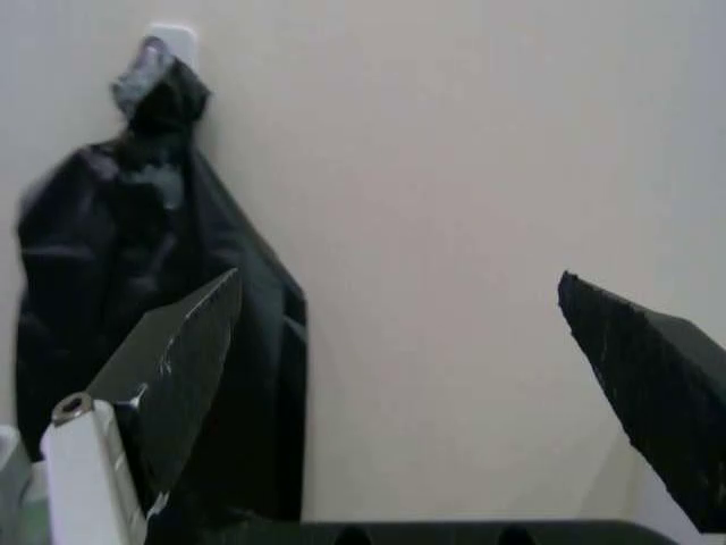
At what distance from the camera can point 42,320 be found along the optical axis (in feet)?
1.20

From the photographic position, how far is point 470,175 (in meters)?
0.39

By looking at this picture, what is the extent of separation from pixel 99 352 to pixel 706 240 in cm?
64.3

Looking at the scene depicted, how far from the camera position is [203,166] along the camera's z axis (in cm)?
34.7

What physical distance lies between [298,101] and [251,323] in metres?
0.17

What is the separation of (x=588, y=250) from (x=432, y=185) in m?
0.18

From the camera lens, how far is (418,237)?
1.284 feet

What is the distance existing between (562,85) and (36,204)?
0.54 m

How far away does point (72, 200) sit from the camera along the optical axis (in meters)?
0.35

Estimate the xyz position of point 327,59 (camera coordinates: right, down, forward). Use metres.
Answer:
(-0.032, -0.164, 0.372)

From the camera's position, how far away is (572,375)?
0.41 m

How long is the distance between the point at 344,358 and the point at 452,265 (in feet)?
0.46

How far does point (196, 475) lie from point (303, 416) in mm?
119

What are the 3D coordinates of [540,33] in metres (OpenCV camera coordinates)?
(0.184, -0.184, 0.369)

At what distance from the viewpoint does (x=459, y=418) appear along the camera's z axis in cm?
41.1

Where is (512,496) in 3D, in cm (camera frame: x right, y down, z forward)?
(17.7, 19.2, 42.1)

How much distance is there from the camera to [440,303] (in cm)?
39.8

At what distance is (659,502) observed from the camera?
376 mm
